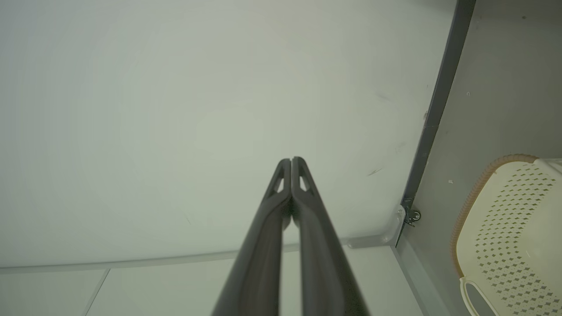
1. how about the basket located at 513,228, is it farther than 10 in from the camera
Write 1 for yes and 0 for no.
1
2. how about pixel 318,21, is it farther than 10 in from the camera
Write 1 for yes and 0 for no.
1
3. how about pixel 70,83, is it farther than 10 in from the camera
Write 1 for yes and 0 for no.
1
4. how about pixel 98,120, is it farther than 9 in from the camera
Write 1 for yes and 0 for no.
1
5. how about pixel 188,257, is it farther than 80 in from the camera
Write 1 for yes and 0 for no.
0
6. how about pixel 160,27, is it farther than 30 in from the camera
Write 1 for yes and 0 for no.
0
